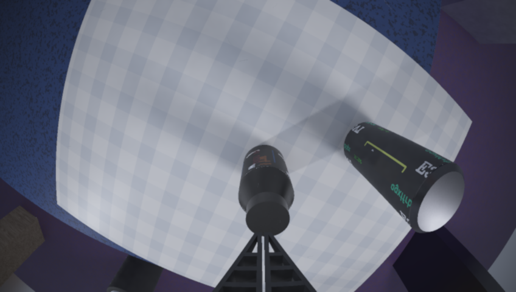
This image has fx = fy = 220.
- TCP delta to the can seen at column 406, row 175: right: 9 centimetres, up: 2 centimetres and forward: 2 centimetres
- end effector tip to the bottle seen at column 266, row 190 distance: 5 centimetres
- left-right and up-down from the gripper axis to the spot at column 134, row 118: left: 14 centimetres and up: 4 centimetres
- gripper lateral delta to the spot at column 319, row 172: right: 7 centimetres
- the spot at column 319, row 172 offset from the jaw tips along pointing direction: 14 centimetres
